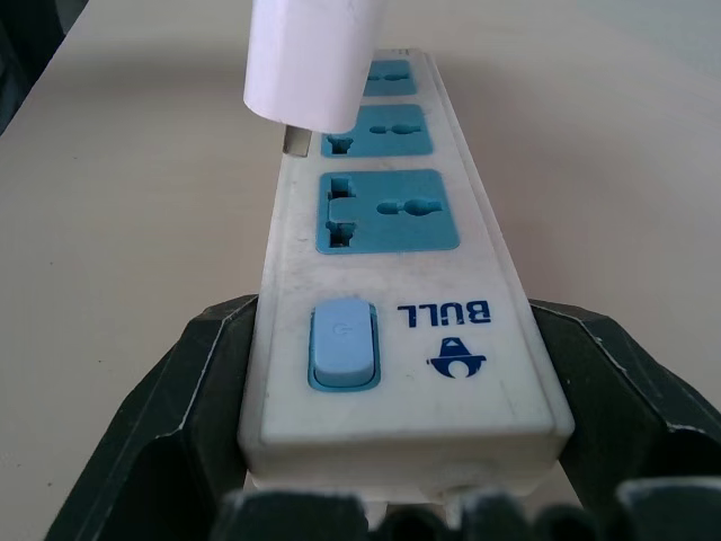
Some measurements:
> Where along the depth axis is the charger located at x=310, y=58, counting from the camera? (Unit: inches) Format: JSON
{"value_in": 2.9}
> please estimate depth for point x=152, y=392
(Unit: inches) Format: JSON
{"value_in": 2.4}
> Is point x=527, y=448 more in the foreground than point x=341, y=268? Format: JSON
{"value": true}
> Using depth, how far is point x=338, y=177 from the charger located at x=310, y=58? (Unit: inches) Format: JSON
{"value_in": 1.6}
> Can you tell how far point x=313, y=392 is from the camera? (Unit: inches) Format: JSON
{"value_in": 2.9}
